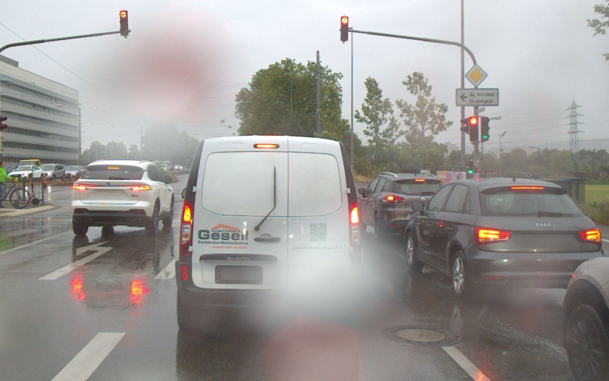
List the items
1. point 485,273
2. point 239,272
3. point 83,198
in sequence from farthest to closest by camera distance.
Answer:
1. point 83,198
2. point 485,273
3. point 239,272

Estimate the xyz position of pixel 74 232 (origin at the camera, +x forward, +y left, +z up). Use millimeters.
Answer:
(13824, 4900, -845)

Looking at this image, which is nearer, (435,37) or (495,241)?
(495,241)

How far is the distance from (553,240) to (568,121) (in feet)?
54.6

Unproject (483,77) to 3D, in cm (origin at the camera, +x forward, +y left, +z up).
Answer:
(2327, -638, 382)

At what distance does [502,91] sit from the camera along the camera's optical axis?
23181mm

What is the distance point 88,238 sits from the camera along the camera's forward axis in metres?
14.0

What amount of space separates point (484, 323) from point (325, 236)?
2.52 m

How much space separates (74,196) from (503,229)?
9786 mm

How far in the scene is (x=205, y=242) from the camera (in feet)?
18.8

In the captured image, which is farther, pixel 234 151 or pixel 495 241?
pixel 495 241

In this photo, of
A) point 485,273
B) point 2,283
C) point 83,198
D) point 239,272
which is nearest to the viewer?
point 239,272

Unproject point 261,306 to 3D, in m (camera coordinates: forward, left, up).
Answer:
(5.68, 0.37, -0.96)

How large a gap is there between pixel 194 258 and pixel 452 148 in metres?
19.0

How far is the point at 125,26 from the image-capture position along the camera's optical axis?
22.2 m

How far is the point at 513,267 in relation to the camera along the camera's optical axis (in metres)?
7.30

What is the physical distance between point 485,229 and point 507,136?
16491 mm

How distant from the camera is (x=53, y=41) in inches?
883

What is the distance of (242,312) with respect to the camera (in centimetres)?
567

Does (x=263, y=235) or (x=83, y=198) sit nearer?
(x=263, y=235)

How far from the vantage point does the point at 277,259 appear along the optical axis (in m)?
5.74

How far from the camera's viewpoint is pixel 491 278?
731 centimetres

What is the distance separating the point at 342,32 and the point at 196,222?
1809 cm
